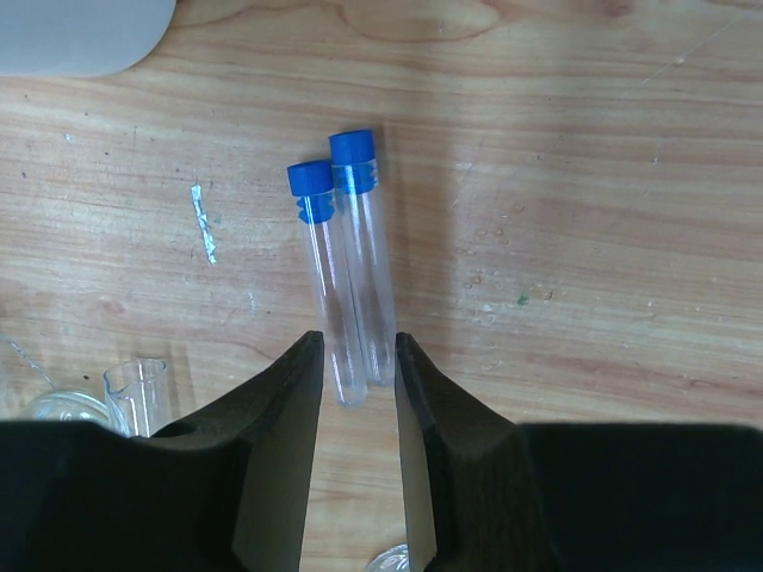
The blue-capped tube seen at column 311, row 181 — how wide is it in reality?
About 12 mm.
Along the viewing direction, how far away is the blue-capped tube seen at column 311, row 181?
About 136 mm.
